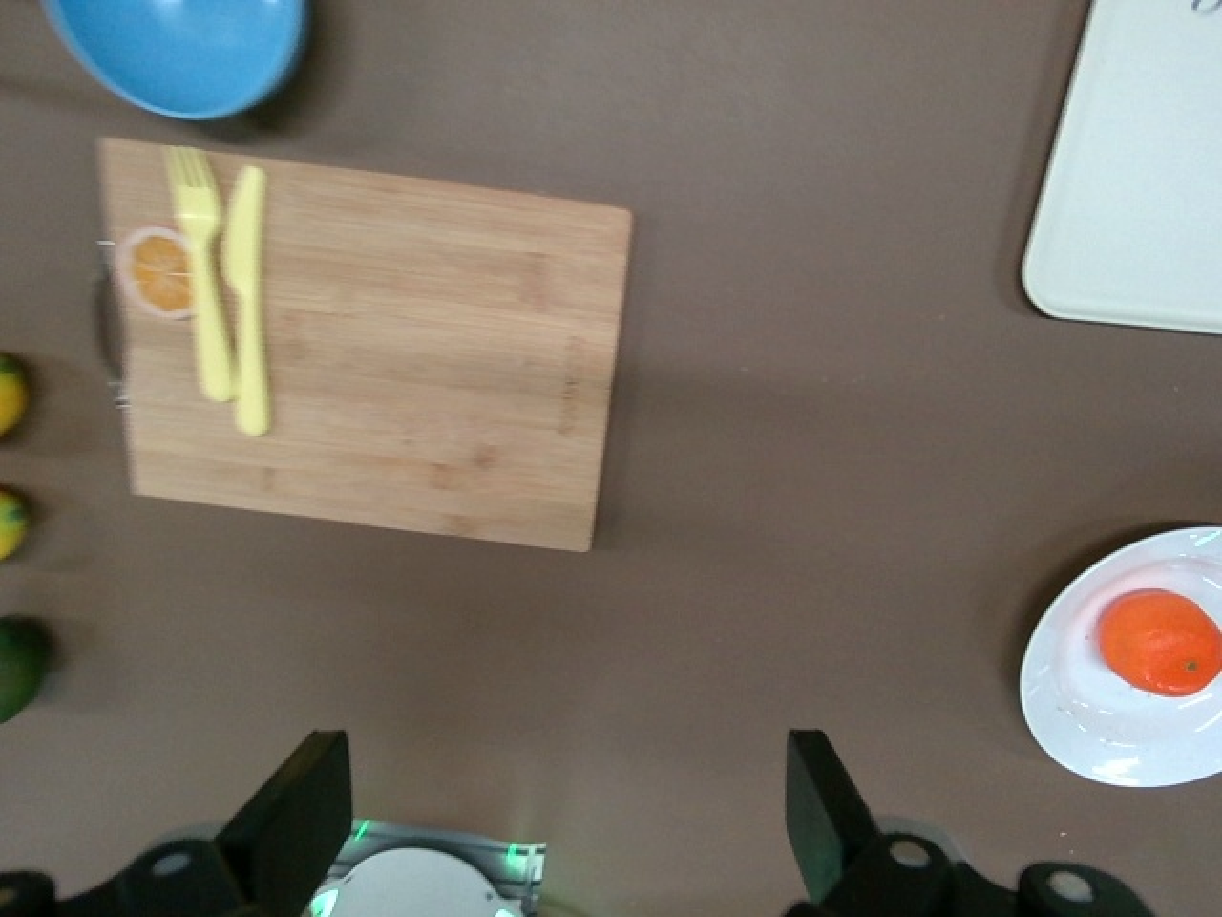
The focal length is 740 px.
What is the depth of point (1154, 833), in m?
0.629
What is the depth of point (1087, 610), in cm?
54.8
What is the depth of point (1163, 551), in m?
0.520
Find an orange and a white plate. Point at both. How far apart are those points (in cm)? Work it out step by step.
Orange: at (1159, 640), depth ≈ 51.3 cm
White plate: at (1117, 734), depth ≈ 58.7 cm
Gap in the image plane ≈ 9.5 cm
Depth gap = 58.7 - 51.3 = 7.4 cm
Distance = √(gap in the image plane² + depth gap²) = √(9.5² + 7.4²) = 12.0 cm
